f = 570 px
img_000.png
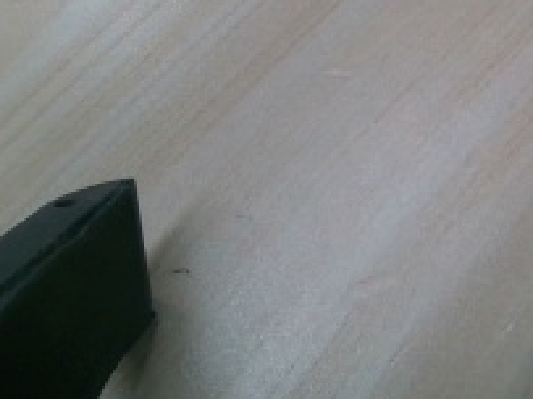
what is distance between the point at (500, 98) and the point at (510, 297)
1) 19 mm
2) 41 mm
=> 2
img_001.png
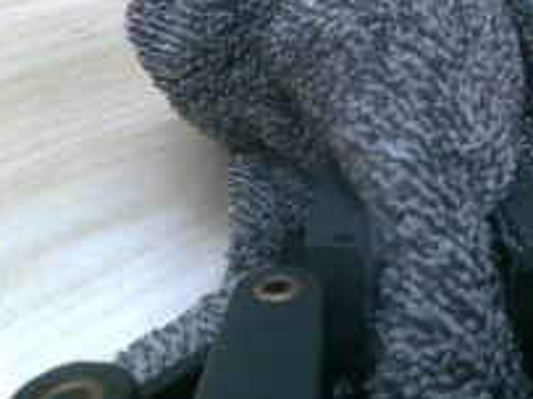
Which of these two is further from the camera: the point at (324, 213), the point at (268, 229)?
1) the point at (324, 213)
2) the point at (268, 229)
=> 2
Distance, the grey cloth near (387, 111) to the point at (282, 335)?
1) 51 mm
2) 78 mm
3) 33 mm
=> 3
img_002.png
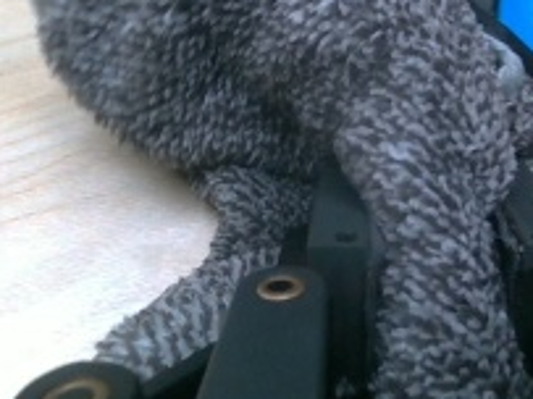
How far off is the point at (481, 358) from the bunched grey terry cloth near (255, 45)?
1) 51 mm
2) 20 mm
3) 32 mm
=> 1
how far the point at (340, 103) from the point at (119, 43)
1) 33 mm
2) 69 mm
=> 1
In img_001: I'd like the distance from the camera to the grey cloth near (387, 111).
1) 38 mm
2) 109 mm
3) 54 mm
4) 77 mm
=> 4
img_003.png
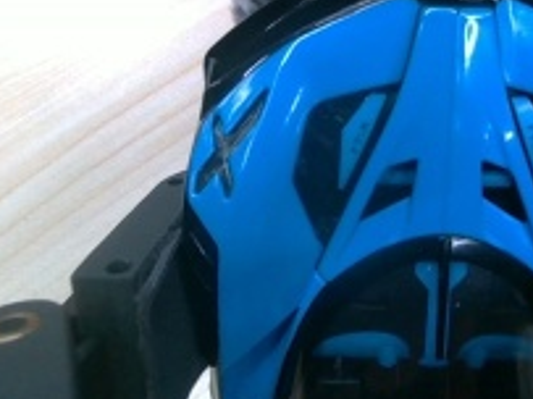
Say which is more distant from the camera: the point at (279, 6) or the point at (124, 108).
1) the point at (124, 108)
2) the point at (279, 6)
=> 1
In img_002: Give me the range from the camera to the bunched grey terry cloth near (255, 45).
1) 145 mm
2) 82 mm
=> 2
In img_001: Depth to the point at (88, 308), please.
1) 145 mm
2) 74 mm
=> 1
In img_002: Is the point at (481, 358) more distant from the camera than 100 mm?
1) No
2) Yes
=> 1
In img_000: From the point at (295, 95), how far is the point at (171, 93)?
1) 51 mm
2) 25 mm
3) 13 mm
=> 2
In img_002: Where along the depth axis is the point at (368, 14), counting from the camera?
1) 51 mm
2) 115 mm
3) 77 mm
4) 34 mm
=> 3
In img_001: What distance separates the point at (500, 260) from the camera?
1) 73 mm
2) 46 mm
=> 1
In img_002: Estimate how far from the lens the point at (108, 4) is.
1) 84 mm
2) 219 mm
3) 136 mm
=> 1
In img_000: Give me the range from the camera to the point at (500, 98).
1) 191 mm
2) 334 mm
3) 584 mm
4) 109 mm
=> 4
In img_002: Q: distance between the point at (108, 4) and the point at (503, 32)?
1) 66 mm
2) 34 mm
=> 1
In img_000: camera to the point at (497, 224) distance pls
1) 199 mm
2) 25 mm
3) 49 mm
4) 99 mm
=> 4
